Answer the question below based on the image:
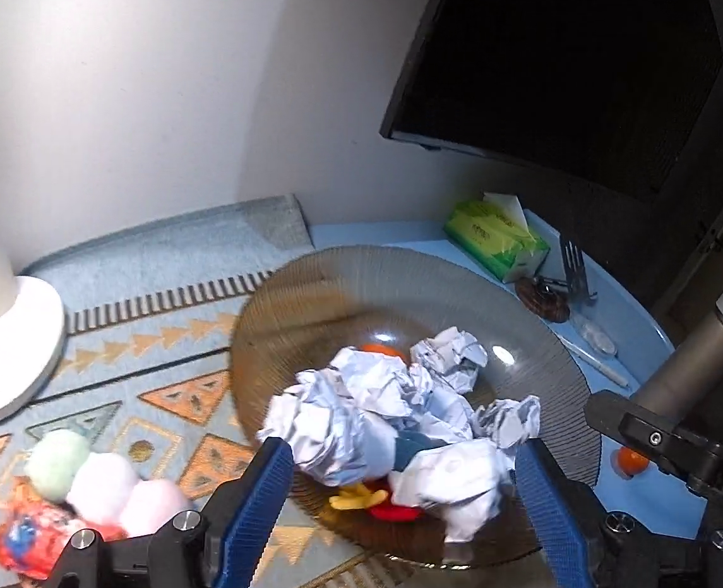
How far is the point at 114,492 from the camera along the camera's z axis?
6.54 inches

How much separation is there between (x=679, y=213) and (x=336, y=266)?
1.524 m

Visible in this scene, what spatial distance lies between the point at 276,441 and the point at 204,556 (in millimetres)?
48

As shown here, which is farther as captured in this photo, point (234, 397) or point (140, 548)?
point (234, 397)

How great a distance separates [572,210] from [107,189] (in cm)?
90.9

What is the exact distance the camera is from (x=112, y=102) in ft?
0.865

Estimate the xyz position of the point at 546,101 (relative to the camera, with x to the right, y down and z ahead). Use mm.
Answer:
(209, -236, 382)

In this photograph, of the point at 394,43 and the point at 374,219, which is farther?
the point at 374,219

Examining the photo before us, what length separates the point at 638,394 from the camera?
37.0 centimetres

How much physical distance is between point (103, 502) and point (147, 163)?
0.298 metres

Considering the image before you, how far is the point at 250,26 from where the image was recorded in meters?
0.287

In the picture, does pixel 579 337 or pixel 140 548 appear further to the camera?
pixel 579 337

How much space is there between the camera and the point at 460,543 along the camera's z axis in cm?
18.1

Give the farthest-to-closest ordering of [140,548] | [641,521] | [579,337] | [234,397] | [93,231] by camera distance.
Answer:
[579,337] → [93,231] → [641,521] → [234,397] → [140,548]

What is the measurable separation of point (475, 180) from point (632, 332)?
13.38 inches

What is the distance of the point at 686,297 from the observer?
55.44 inches

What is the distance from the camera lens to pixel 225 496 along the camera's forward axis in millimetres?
82

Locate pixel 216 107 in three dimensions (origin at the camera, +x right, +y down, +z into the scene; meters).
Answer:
(-0.142, -0.184, 0.328)

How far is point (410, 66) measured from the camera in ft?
0.969

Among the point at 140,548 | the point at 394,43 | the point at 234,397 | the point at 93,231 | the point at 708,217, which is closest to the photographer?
the point at 140,548

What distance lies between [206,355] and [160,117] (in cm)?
22.5

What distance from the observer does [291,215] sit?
446 mm

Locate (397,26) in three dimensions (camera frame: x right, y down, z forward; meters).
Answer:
(0.030, -0.297, 0.354)
